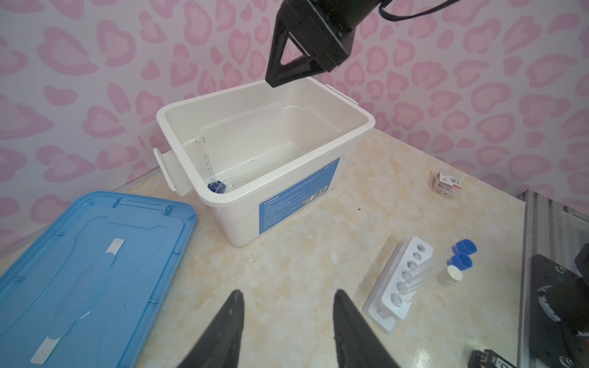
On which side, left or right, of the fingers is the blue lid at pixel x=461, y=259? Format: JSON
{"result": "right"}
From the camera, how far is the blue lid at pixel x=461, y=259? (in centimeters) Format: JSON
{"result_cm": 22.6}
